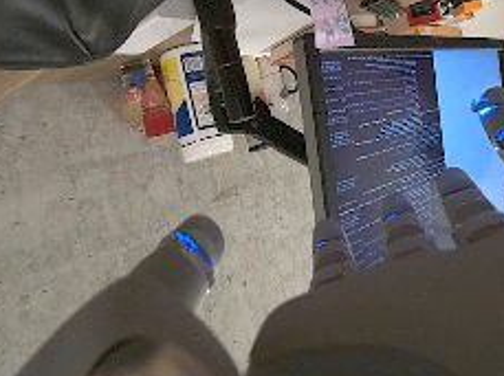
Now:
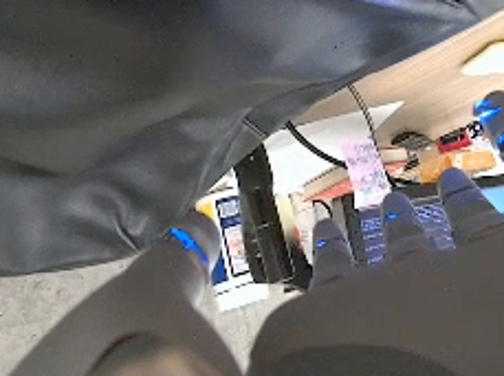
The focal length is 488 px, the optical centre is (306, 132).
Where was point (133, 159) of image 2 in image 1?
out of view
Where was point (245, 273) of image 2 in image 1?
[210, 126]
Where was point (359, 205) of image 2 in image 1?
[321, 45]
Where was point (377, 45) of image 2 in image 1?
out of view
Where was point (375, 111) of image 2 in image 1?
out of view
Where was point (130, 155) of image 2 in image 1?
out of view
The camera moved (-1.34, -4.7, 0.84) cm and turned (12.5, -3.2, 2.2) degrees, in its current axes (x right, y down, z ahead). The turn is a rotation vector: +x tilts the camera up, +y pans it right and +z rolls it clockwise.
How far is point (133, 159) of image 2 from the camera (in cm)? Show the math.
Same point in image 1: out of view, so can't triangulate
Depth by eye ≈ 31.9 cm
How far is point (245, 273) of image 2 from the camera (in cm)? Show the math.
Same point in image 1: (210, 126)
Lens distortion: small, but non-square pixels can throw off triangulation
Depth by eye ≈ 95.8 cm
